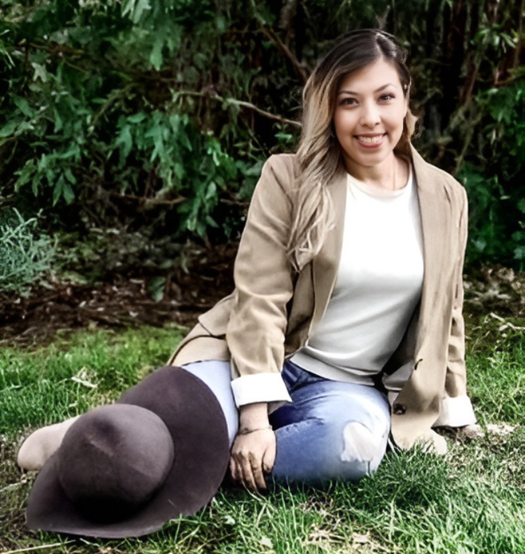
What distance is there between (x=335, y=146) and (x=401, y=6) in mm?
2100

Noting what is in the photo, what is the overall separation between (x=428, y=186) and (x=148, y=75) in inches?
81.0

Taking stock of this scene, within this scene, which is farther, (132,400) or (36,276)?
(36,276)

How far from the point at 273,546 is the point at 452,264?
1.00 meters

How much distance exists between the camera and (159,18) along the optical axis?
393 centimetres

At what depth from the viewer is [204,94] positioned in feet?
13.9

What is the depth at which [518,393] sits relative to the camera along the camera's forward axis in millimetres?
3389

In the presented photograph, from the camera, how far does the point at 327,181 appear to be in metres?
2.60

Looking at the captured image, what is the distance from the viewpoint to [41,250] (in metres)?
4.36

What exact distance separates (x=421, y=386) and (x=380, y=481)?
0.33 m

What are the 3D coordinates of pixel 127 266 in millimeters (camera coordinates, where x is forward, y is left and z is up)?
(4707, 736, 55)

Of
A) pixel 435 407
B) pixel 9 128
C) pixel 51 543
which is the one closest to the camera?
pixel 51 543

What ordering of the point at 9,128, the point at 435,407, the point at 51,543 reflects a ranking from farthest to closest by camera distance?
the point at 9,128, the point at 435,407, the point at 51,543

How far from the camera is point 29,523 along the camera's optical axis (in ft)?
7.89

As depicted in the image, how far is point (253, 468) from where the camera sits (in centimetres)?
246

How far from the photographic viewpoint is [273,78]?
14.9 ft

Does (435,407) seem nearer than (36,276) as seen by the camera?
Yes

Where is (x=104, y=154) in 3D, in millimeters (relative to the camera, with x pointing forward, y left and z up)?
(4453, 812, 630)

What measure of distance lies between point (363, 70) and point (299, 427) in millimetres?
1059

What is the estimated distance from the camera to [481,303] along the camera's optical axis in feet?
13.9

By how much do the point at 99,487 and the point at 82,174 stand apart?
251 cm

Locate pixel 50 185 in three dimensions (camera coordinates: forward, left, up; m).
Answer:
(4.25, 1.04, 0.45)

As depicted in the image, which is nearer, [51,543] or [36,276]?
[51,543]
